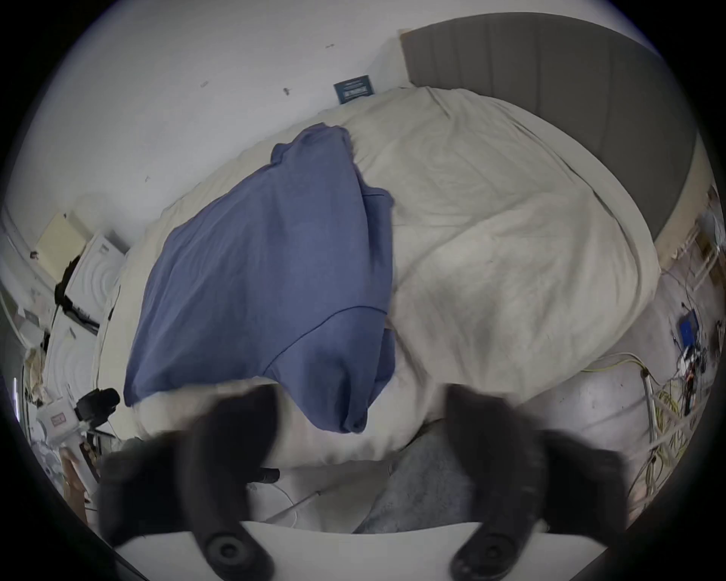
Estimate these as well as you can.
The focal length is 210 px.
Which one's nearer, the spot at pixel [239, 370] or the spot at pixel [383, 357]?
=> the spot at pixel [383, 357]
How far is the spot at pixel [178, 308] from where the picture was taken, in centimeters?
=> 27.8 centimetres
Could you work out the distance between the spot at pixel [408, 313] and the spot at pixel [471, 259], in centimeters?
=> 8.1 centimetres
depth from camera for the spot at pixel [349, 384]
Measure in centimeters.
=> 16.0 centimetres
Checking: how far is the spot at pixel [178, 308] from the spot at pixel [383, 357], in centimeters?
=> 35.0 centimetres
